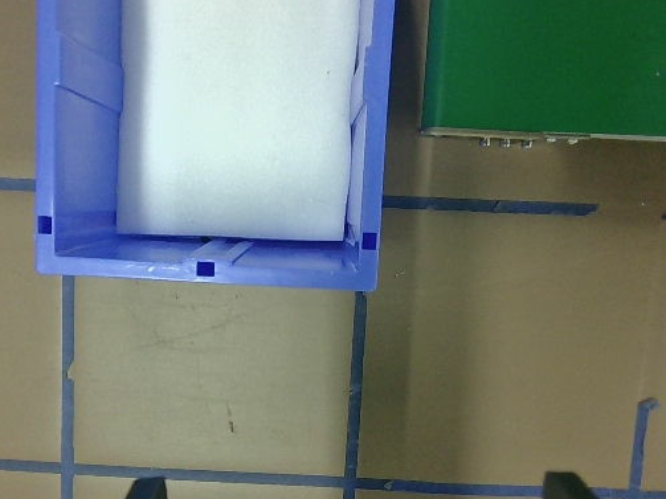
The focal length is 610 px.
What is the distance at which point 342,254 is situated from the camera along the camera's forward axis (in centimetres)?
43.6

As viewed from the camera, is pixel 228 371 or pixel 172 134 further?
pixel 228 371

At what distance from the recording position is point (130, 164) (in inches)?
17.61

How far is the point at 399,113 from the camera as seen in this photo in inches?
19.08

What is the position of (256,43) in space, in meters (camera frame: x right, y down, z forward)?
(-0.055, -0.149, 0.444)

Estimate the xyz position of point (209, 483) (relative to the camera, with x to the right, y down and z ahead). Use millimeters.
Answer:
(-105, 200, 511)

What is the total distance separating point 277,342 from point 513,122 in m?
0.245

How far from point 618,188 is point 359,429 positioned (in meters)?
0.284

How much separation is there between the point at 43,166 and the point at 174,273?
0.319 ft

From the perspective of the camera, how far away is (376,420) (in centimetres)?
50.9

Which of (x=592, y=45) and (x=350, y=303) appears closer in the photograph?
(x=592, y=45)

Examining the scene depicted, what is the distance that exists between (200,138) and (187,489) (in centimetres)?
29.4

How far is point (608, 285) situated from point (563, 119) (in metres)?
0.158

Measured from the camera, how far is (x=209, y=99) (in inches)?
17.55

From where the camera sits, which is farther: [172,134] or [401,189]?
[401,189]

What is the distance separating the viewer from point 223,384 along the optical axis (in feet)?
1.651

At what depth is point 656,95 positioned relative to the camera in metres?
0.417

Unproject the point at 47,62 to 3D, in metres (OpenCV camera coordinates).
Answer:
(-0.162, -0.106, 0.344)

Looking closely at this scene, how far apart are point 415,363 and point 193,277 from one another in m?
0.226

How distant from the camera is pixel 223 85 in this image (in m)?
0.445

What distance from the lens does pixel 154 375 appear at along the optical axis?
50.1 centimetres
